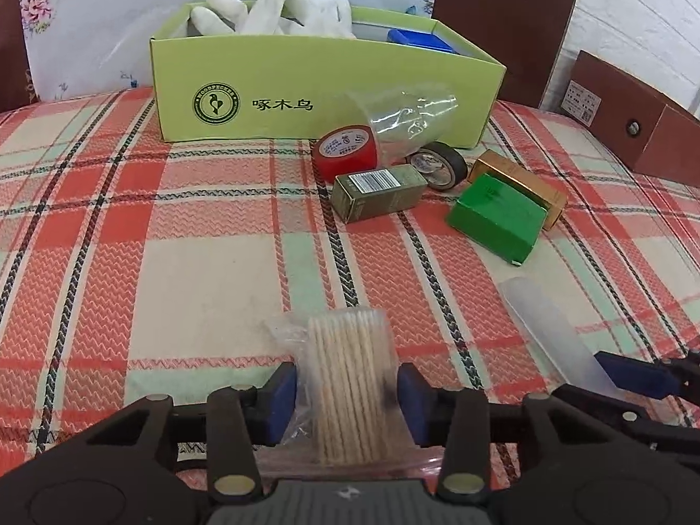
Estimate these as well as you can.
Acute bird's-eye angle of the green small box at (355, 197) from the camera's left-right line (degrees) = 31°
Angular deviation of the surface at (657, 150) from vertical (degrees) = 1°
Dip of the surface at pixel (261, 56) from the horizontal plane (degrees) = 88°
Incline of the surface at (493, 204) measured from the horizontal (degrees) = 1°
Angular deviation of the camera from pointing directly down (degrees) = 43°
